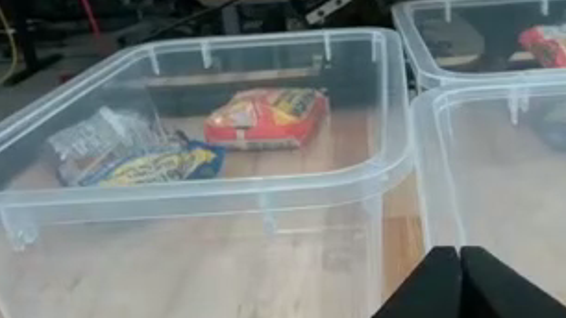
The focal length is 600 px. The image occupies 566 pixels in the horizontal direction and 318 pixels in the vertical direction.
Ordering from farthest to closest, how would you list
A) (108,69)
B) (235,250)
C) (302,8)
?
1. (302,8)
2. (108,69)
3. (235,250)

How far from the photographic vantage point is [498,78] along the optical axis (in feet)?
0.968

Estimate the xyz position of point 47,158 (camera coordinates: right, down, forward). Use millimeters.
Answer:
(-115, 0, 326)

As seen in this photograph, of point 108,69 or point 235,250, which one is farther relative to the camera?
point 108,69

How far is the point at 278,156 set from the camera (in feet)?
1.519

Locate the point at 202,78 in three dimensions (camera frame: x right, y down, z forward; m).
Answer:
(-0.057, -0.059, 0.462)

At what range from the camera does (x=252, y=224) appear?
22.2 centimetres

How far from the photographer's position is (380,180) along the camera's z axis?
20.6 centimetres

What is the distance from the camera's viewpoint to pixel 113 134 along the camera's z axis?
396 millimetres

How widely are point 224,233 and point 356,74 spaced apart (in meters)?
0.249

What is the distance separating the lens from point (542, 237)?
0.328 metres

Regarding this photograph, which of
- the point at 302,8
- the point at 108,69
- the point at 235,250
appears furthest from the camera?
the point at 302,8

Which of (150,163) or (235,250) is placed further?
(150,163)

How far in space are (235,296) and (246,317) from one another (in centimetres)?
1.1

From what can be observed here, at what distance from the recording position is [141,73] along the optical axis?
1.459ft

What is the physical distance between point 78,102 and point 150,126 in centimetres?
8.7

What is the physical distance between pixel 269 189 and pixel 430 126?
100 millimetres

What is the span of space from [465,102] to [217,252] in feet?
0.477

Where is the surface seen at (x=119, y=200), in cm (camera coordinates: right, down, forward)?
(-5.6, 1.5, 22.7)

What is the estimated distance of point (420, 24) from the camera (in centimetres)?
53.9

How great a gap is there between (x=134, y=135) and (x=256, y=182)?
22.1 centimetres

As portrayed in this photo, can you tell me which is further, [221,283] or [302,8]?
[302,8]

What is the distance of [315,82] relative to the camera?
45.5 cm
